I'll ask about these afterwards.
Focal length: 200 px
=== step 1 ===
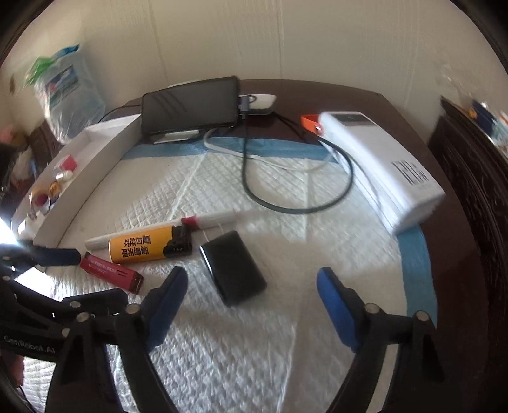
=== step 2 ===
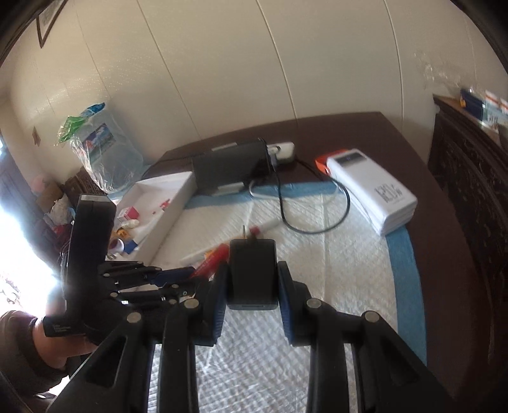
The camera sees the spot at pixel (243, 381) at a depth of 5.8 inches.
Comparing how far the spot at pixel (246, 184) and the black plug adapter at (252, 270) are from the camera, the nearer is the black plug adapter at (252, 270).
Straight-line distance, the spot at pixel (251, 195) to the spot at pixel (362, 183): 7.4 inches.
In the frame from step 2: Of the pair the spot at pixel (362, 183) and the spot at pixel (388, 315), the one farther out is the spot at pixel (362, 183).
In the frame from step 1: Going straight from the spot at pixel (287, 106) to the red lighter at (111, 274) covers 13.2 inches.
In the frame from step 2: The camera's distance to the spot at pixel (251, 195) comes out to 13.7 inches.
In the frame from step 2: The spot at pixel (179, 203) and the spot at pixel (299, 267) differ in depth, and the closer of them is the spot at pixel (299, 267).
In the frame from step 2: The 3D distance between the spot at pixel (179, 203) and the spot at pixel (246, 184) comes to 5.7 inches.
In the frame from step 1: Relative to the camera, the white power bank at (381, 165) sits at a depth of 5.1 inches.
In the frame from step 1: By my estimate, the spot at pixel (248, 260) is 4.6 inches from the camera.
